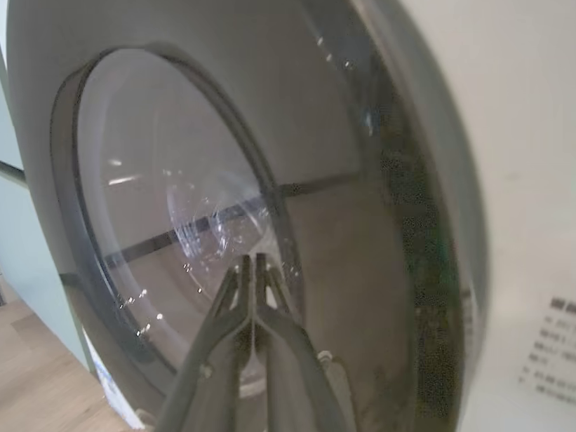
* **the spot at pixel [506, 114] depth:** 0.126 metres
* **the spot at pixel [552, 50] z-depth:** 0.114 metres
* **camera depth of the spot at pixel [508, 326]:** 0.154 metres
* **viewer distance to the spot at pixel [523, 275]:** 0.143 metres
